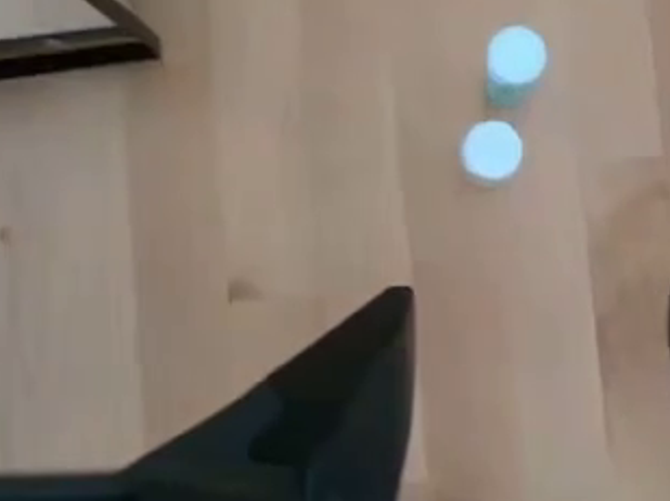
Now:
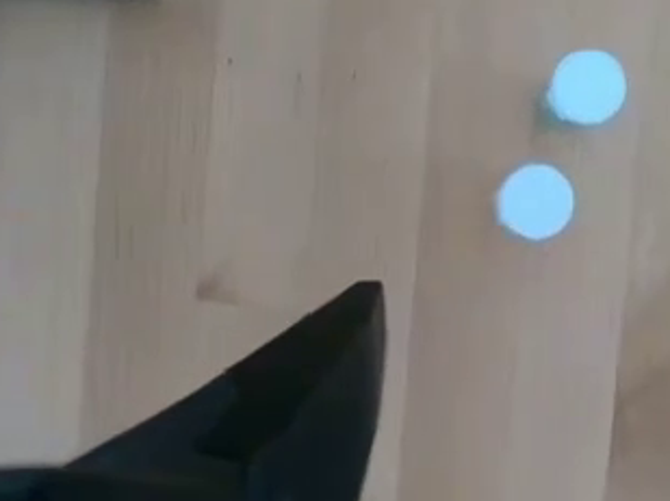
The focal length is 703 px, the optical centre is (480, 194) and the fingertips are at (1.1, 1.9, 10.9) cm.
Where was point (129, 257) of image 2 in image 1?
[166, 277]
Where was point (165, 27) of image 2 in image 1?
[170, 83]
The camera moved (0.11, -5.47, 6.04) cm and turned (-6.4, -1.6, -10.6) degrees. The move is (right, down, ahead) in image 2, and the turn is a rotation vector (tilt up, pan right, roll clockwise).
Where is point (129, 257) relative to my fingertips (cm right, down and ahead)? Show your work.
Same point in image 1: (166, 277)
Lens distortion: small
Corrected for the turn = (166, 277) rotated by (6.4, 1.6, 10.6) degrees = (187, 142)
Shift in y = 142 - 257 = -115 px
Pixels from centre = 142 - 194 = -52 px
Depth = (focal length · move down - pixels from centre · move ahead) / shift = (703 · (-5.47) - (-52) · 6.04) / (-115) = (-3845.41 - (-314.08)) / (-115) = -3531.33 / (-115) = 30.7 cm
Right of the camera = (x - centre x) · depth / focal length = (129 - 480) · 30.7 / 703 = -15.3 cm
Down from the camera = (y - centre y) · depth / focal length = (257 - 194) · 30.7 / 703 = 2.8 cm
Offset = (right, down, depth) - fingertips = (-15.3, 2.8, 30.7) - (1.1, 1.9, 10.9) = (-16.4, 0.9, 19.8) cm
Between the fingers? no
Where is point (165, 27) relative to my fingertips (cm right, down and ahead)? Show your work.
Same point in image 1: (170, 83)
Lens distortion: small
Corrected for the turn = (170, 83) rotated by (6.4, 1.6, 10.6) degrees = (218, -52)
Shift in y = -52 - 27 = -79 px
Pixels from centre = -52 - 194 = -246 px
Depth = (focal length · move down - pixels from centre · move ahead) / shift = (703 · (-5.47) - (-246) · 6.04) / (-79) = (-3845.41 - (-1485.84)) / (-79) = -2359.57 / (-79) = 29.9 cm
Right of the camera = (x - centre x) · depth / focal length = (165 - 480) · 29.9 / 703 = -13.4 cm
Down from the camera = (y - centre y) · depth / focal length = (27 - 194) · 29.9 / 703 = -7.1 cm
Offset = (right, down, depth) - fingertips = (-13.4, -7.1, 29.9) - (1.1, 1.9, 10.9) = (-14.5, -9.0, 19.0) cm
Between the fingers? no
